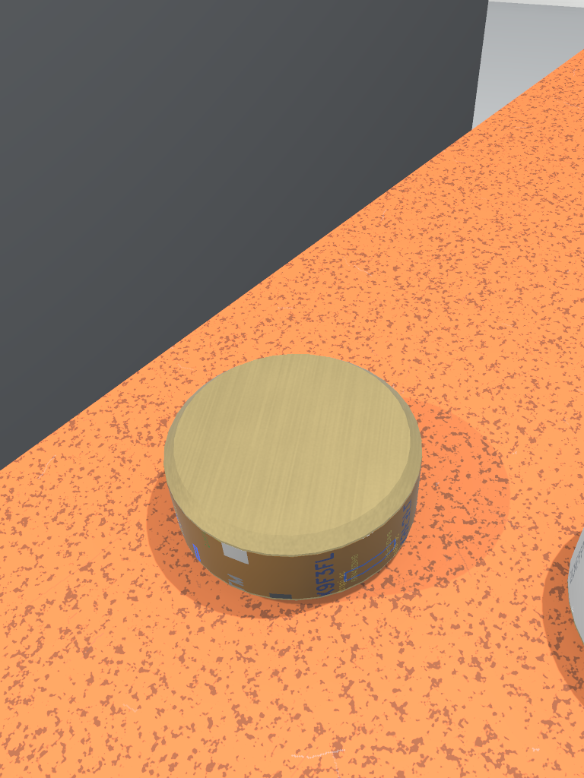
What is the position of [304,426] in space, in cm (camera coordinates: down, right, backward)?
(1.2, 0.4, -24.1)

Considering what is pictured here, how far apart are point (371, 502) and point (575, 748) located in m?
0.086

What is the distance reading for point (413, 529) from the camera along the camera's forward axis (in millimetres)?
252

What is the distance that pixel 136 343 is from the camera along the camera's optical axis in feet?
2.278

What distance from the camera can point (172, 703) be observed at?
0.707 feet

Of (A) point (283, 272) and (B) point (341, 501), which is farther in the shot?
(A) point (283, 272)

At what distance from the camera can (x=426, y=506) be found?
259 millimetres

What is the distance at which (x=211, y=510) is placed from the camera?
0.220 meters

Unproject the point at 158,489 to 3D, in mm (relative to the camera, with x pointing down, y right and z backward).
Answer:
(37, -49, -270)

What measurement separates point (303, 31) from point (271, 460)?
566 millimetres

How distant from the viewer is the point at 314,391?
252 millimetres

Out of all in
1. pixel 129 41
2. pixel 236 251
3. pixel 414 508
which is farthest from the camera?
pixel 236 251

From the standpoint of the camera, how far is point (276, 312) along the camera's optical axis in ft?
1.106

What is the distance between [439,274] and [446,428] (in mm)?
97

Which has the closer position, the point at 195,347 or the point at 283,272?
the point at 195,347

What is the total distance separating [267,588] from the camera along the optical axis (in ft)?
0.749

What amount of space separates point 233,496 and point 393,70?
715 millimetres
